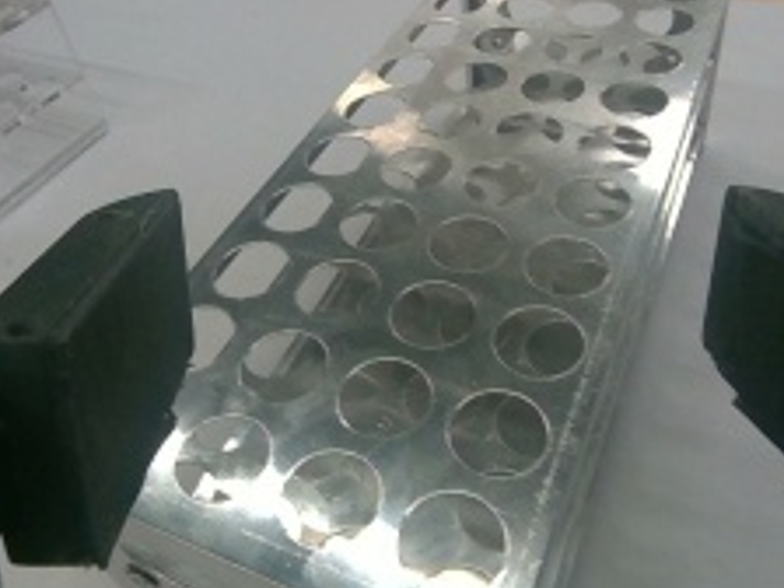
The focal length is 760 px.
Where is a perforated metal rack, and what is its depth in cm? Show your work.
Location: (425, 278)
Opposite edges: (222, 237), (624, 359)
Span in pixels = sqrt((624 - 222)**2 + (359 - 237)**2) = 420 px
Actual span ~ 10.2 cm
Depth = focal length * actual span / span in pixels = 760 * 10.2 / 420 = 18.5 cm
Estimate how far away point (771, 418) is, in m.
0.090
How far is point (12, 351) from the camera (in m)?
0.068
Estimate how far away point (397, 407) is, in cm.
15.1
